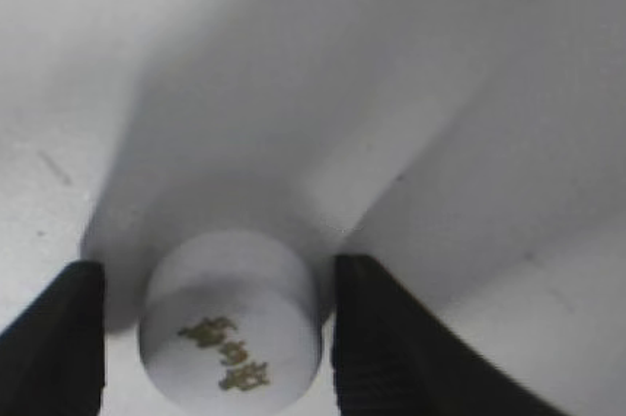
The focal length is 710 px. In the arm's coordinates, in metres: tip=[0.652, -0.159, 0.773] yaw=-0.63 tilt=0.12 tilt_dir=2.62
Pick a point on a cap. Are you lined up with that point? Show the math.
Cap: at (230, 333)
Where the gripper would land: (223, 311)
Error right in the picture ≈ 0.003 m
Error up in the picture ≈ 0.008 m (measured parallel to the ground, though from here the point appears below the landing spot)
Picture right, in the arm's axes = (cos(yaw), sin(yaw)) = (cos(-0.63), sin(-0.63)) = (0.808, -0.589)
Picture up, in the arm's axes = (-sin(yaw), cos(yaw)) = (0.589, 0.808)
Move = error right · picture right + error up · picture up = 0.003 · (0.808, -0.589) + 0.008 · (0.589, 0.808) = (0.007, 0.005) m
Goal = tip + move = (0.652, -0.159) + (0.007, 0.005) = (0.659, -0.154) m
Length of the move = √(0.007² + 0.005²) = 0.009 m
Lined up (within 0.02 m)? 0.009 < 0.02, so yes
